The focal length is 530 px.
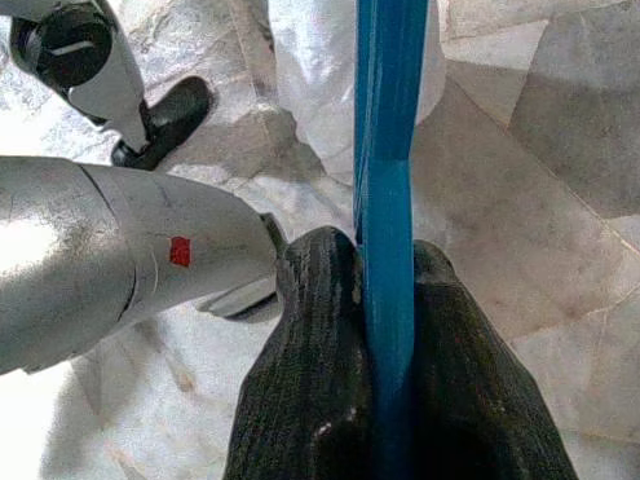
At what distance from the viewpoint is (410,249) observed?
0.225 feet

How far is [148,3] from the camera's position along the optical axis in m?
0.809

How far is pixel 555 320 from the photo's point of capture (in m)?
0.721

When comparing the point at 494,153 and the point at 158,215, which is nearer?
the point at 158,215

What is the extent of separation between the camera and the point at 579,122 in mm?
729

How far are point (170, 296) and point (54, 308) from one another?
0.080 m

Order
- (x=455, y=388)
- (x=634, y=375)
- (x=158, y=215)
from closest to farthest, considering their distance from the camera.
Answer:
(x=455, y=388) → (x=158, y=215) → (x=634, y=375)

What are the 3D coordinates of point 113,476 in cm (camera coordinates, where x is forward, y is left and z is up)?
(79.5, 31.7, -36.3)

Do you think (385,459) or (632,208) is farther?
(632,208)

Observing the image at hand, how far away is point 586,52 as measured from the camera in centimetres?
73.3

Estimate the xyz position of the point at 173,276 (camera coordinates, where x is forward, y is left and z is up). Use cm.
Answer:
(27.9, 7.8, -2.0)

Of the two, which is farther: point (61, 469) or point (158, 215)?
point (61, 469)

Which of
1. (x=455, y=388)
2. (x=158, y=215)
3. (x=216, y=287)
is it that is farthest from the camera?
(x=216, y=287)

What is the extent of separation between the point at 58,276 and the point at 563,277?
0.681 meters

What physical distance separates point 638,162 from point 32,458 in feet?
3.319

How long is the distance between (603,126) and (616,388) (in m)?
0.367

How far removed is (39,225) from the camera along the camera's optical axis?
20.6 cm

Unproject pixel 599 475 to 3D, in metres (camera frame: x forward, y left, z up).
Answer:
(0.707, -0.389, -0.328)

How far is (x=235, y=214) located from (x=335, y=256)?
274mm

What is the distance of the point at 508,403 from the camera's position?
0.058 meters

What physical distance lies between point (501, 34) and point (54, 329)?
2.384ft

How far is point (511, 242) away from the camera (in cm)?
73.3

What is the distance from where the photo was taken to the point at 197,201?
1.007ft
